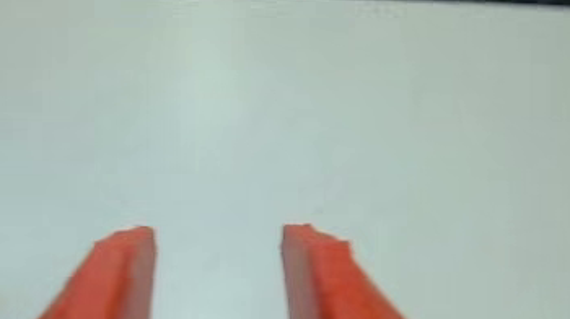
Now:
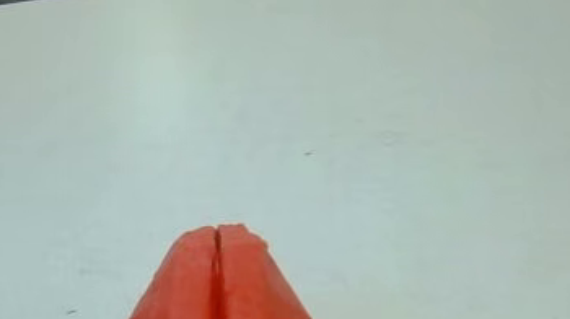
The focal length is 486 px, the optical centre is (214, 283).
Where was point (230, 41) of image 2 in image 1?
[276, 72]
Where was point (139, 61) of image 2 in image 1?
[186, 76]
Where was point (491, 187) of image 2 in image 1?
[486, 273]
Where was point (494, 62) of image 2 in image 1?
[519, 145]
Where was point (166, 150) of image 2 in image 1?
[196, 175]
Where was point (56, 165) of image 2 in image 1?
[91, 169]
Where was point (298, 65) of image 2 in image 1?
[335, 111]
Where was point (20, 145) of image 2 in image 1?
[61, 142]
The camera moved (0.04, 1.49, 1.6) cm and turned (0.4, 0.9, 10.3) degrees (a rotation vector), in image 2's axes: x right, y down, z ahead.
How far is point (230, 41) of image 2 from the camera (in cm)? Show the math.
Match in image 1: (276, 72)
Lens distortion: small
Corrected for the turn = (276, 72) rotated by (-0.4, -0.9, -10.3) degrees = (230, 69)
Disparity in y = 69 - 41 = 28 px
Pixels from centre = 69 - 283 = -214 px
Depth = (focal length × move down - pixels from centre × move ahead) / disparity = (486 × 1.49 - (-214) × 1.6) / 28 = (724.14 - (-342.4)) / 28 = 1066.54 / 28 = 38.1 cm
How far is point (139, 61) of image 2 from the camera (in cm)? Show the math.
Match in image 1: (186, 76)
Lens distortion: small
Corrected for the turn = (186, 76) rotated by (-0.4, -0.9, -10.3) degrees = (142, 89)
Disparity in y = 89 - 61 = 28 px
Pixels from centre = 89 - 283 = -194 px
Depth = (focal length × move down - pixels from centre × move ahead) / disparity = (486 × 1.49 - (-194) × 1.6) / 28 = (724.14 - (-310.4)) / 28 = 1034.54 / 28 = 36.9 cm
